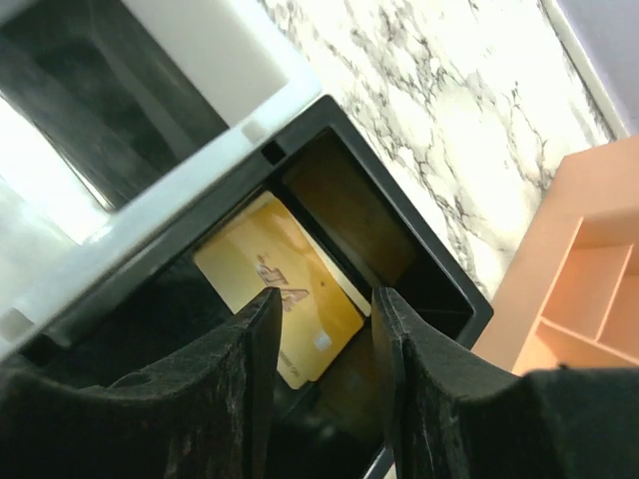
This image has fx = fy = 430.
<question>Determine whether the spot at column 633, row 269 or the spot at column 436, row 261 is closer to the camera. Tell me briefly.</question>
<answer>The spot at column 436, row 261.</answer>
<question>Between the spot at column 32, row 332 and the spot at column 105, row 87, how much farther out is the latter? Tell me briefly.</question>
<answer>That's about 3.1 inches.</answer>
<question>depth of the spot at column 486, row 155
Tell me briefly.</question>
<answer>Close to 12.1 inches.</answer>
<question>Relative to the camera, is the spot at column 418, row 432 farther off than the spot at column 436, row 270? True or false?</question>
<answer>false</answer>
